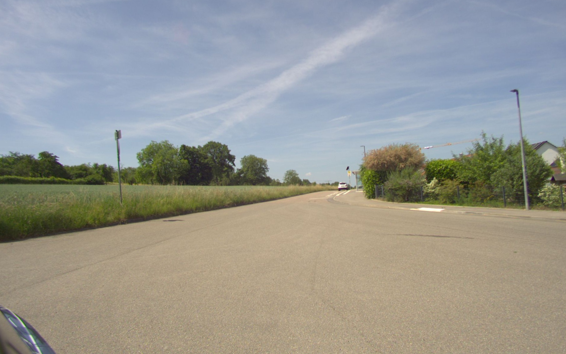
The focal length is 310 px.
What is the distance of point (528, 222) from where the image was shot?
12777 millimetres

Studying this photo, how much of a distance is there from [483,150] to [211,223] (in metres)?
19.6

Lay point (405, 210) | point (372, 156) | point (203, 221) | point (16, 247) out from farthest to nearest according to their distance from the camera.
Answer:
point (372, 156)
point (405, 210)
point (203, 221)
point (16, 247)

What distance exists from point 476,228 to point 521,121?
29.7ft

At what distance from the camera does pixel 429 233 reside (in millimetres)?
9712

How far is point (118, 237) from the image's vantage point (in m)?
8.77

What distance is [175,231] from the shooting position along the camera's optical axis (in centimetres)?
1010

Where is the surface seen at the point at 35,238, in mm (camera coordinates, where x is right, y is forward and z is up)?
(-7002, 8631, -1687)

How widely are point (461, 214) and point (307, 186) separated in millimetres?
41219

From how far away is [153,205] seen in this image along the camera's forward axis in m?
13.9

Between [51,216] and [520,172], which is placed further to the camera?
[520,172]

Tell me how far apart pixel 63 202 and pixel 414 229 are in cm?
1141

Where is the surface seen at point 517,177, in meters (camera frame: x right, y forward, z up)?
(12.62, 17.12, -0.06)

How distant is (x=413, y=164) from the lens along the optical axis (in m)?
24.9

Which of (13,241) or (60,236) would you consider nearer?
(13,241)

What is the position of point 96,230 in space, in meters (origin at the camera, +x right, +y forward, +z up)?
(-6.21, 10.21, -1.73)

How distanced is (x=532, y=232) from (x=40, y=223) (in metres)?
15.0

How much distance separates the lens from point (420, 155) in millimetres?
24864

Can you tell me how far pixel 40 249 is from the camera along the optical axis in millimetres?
7188

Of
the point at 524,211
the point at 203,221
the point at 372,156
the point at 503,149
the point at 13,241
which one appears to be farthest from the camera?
the point at 372,156

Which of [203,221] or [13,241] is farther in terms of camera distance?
[203,221]

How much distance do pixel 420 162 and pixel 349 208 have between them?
26.2 ft

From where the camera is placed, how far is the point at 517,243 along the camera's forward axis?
26.7 ft
